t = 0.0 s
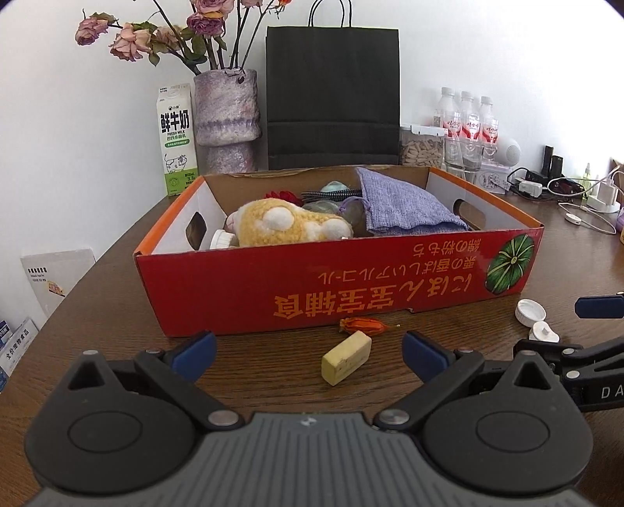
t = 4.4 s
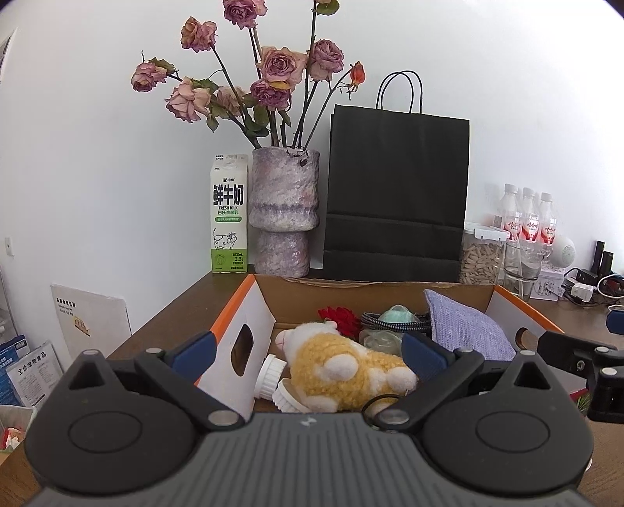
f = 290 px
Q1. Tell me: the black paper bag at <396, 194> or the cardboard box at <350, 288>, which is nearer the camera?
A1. cardboard box

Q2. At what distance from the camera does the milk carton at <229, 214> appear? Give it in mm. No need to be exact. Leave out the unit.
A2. 546

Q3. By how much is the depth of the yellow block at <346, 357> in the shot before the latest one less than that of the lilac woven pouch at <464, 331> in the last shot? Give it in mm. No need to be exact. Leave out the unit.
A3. 72

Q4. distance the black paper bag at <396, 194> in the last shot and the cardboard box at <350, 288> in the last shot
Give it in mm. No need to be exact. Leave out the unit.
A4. 233

